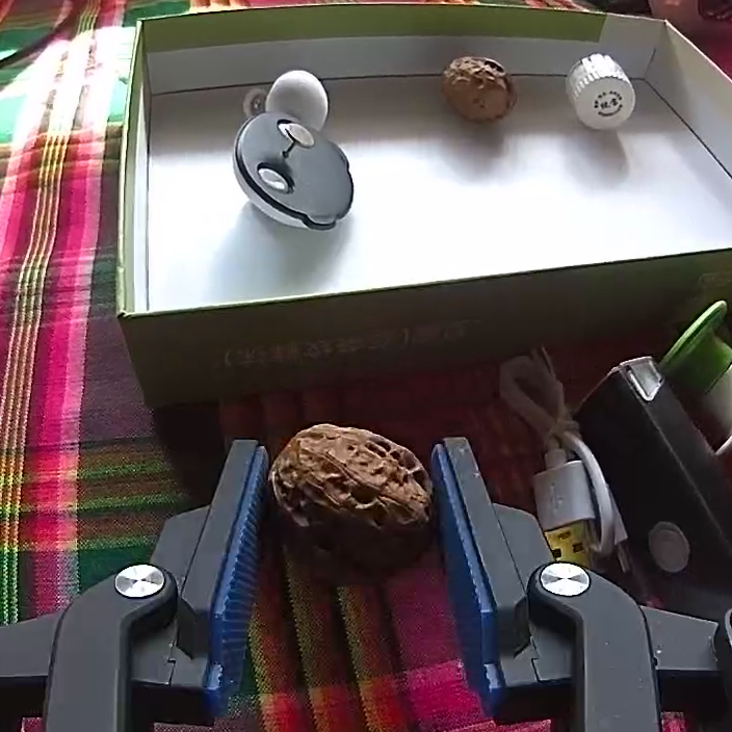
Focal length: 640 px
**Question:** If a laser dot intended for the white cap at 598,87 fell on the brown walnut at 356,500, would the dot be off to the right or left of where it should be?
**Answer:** left

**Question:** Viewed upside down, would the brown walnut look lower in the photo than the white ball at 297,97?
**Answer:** no

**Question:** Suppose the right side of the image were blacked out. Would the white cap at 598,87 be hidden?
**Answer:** yes

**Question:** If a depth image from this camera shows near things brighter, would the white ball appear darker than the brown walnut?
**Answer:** yes

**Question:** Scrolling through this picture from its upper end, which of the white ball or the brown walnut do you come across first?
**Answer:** the white ball

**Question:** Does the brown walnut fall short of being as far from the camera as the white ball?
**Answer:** yes

